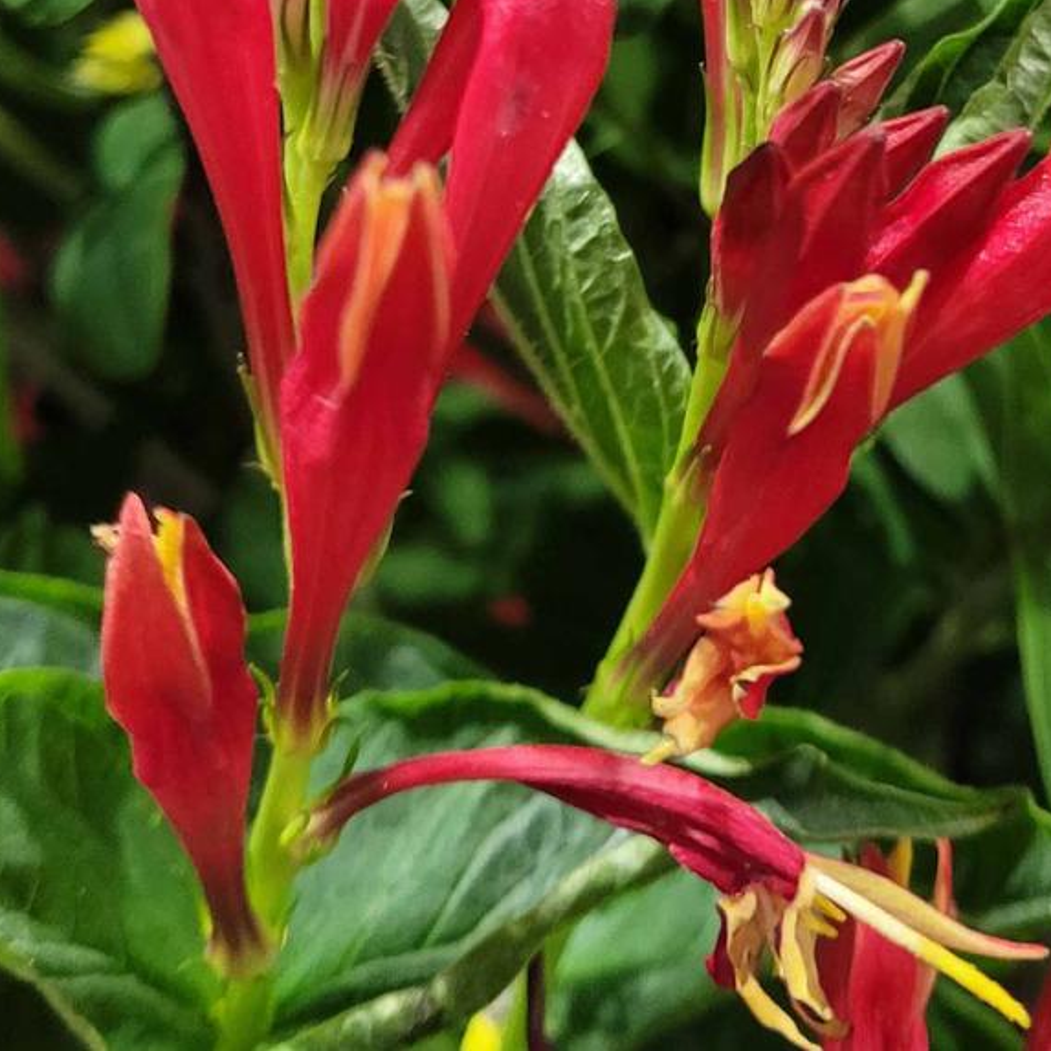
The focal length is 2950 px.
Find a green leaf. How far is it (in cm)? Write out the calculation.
Pixel: (536, 855)
Edges: (294, 921), (1015, 795)
Span in pixels = sqrt((1015 - 294)**2 + (921 - 795)**2) = 732 px
Physical span ~ 4.6 cm
Depth = focal length * physical span / span in pixels = 2950 * 4.6 / 732 = 18.5 cm
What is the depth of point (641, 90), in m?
0.239
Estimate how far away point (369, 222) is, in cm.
15.2
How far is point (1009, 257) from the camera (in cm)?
17.1
